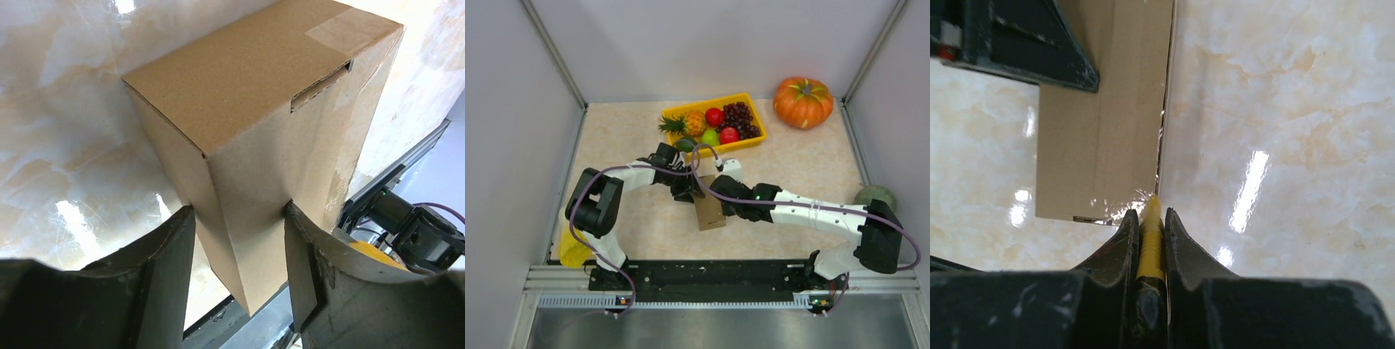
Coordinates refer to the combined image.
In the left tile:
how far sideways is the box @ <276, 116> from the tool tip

Right by 1.1 centimetres.

